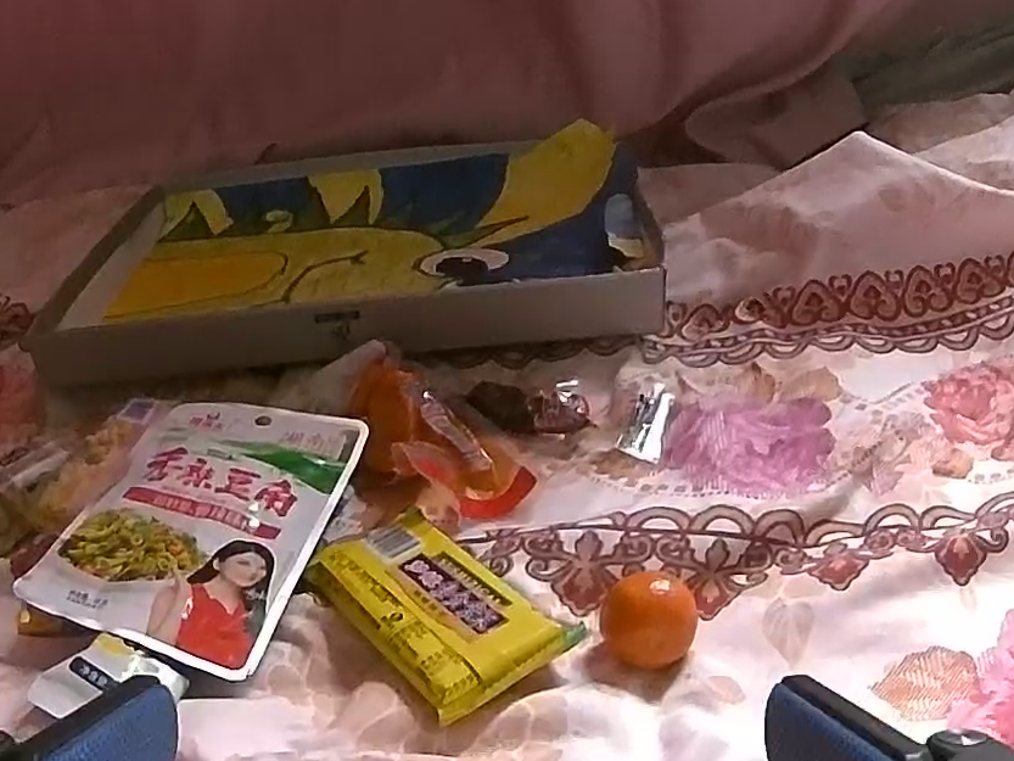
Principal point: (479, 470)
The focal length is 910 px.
Query: Using the camera axes x right, y down, z forward, what are the x, y, z coordinates of the small tangerine in cm?
Result: (6.1, 5.3, 30.6)
Query: pos of the dark sweet relative to cam, x right, y down, z forward, in cm
Result: (3.0, -2.8, 43.2)
Query: From the gripper camera's point of view, where exactly is the yellow bar? Please answer with x, y, z in cm using the axes x right, y down, z forward.
Result: (-1.0, 5.1, 31.7)
